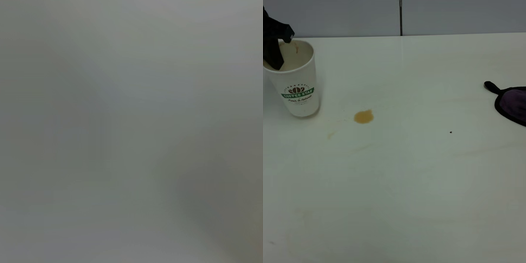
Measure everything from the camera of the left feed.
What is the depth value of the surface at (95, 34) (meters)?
0.236 meters
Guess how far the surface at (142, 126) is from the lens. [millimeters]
237 millimeters
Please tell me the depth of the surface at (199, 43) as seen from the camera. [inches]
9.4 inches
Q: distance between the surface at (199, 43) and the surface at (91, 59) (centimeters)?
3.6 centimeters
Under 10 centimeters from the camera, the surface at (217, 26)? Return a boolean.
false
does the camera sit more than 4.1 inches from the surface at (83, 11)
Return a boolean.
true
